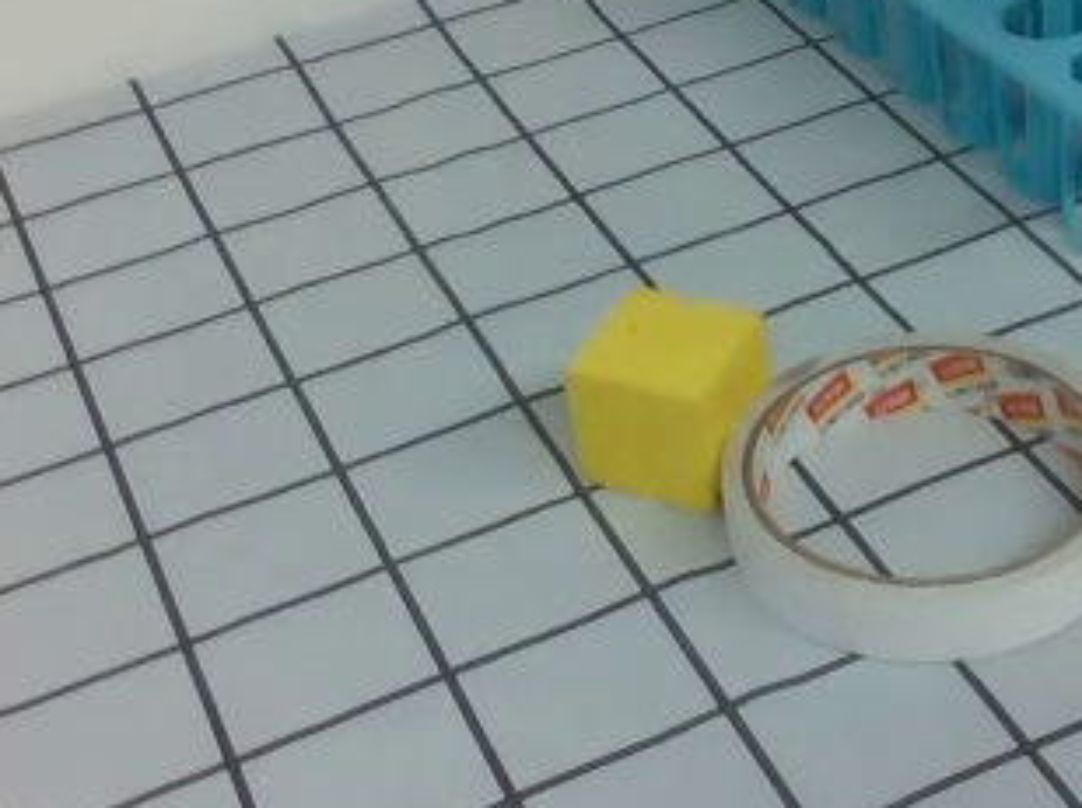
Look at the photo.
The yellow cube is at a depth of nineteen inches.
